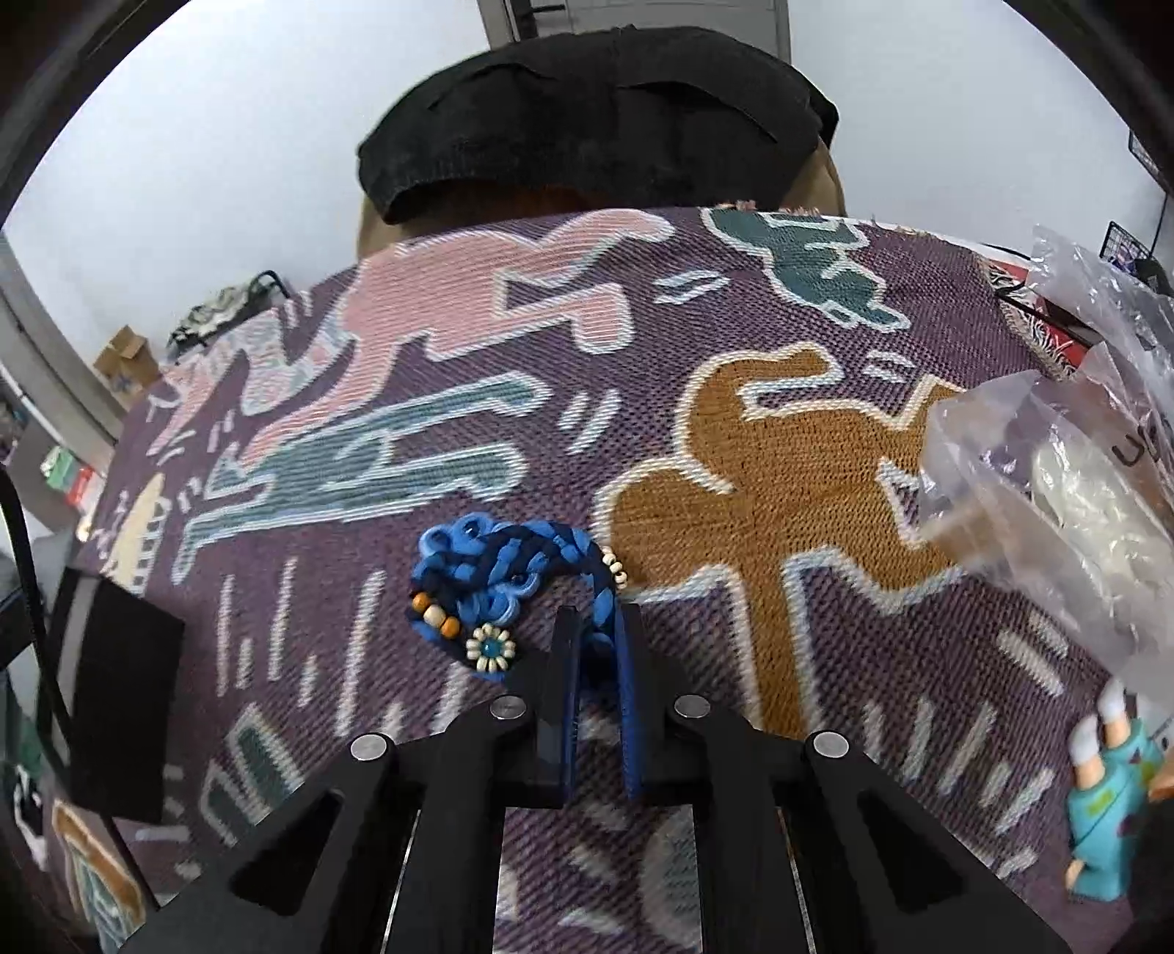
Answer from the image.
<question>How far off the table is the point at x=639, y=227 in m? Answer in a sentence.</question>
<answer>Relative to the table, the height of the point at x=639, y=227 is 0.017 m.</answer>
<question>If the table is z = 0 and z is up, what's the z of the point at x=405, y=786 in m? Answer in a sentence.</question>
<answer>Measured up from the table, the point at x=405, y=786 is at 0.058 m.</answer>
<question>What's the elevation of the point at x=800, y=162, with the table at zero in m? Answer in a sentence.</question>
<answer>The point at x=800, y=162 is 0.017 m above the table.</answer>
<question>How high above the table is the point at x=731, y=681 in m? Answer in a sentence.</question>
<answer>Measured up from the table, the point at x=731, y=681 is at 0.000 m.</answer>
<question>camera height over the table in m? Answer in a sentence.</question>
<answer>The lens's height over the table is 0.130 m.</answer>
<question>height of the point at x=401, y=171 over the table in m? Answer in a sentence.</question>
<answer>The point at x=401, y=171 is 0.056 m above the table.</answer>
